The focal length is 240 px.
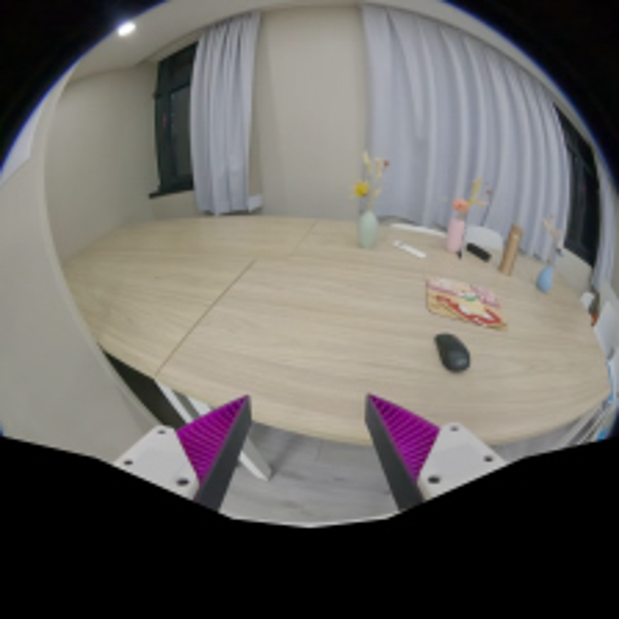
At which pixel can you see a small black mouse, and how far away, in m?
[451, 352], 0.403 m

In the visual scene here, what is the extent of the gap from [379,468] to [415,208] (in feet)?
4.682

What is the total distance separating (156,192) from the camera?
1.576 meters

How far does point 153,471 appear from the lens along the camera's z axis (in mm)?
60

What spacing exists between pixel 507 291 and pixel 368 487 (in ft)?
3.259

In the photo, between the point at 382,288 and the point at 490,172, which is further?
the point at 490,172

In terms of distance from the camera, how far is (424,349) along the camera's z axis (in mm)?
451

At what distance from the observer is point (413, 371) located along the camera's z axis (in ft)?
1.341

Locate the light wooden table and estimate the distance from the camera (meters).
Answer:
(277, 305), 0.570 meters

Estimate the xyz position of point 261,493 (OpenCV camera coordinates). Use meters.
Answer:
(-0.219, 0.827, 0.827)

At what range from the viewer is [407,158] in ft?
3.672

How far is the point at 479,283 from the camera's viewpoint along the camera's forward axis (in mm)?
669

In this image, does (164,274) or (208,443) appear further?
(164,274)

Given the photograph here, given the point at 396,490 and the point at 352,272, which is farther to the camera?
the point at 352,272

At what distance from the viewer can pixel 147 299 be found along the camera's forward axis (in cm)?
59.1

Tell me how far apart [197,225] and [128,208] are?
3.331 feet

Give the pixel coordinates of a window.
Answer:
(178,122)

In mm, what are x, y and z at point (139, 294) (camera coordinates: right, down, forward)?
(-532, -45, 616)

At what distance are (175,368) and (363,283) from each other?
20.09 inches

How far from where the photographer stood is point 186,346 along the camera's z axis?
45.4cm
